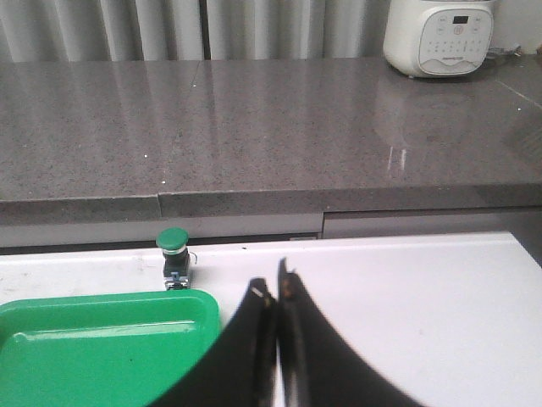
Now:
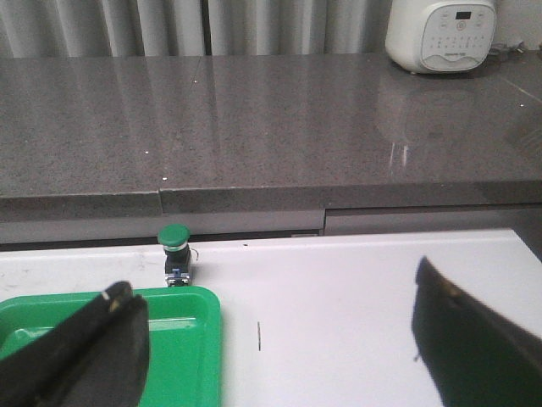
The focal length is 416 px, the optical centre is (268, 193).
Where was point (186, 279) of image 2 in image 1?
[185, 282]
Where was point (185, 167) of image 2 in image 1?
[184, 171]
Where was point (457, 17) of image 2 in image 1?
[454, 21]
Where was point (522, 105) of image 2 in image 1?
[519, 109]
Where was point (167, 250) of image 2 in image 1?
[166, 253]
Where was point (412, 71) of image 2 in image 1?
[410, 75]
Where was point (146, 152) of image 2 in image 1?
[145, 155]
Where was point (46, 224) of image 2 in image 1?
[45, 227]
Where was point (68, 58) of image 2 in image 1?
[67, 62]
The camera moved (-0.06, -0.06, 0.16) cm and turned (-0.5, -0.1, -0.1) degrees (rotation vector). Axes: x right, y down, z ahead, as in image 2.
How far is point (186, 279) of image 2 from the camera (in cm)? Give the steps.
In image 1: (185, 282)
Lens distortion: small
Corrected for the turn = (185, 282) rotated by (0.5, 0.1, 0.1) degrees = (186, 278)
Disparity in y = 278 - 279 = -1 px, too small to triangulate
Depth by eye ≈ 52.7 cm
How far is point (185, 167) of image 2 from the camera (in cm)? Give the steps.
In image 1: (184, 171)
Lens distortion: small
Corrected for the turn = (184, 171) rotated by (0.5, 0.1, 0.1) degrees = (185, 167)
Disparity in x = 185 - 185 = 0 px, too small to triangulate
Depth by eye ≈ 60.5 cm
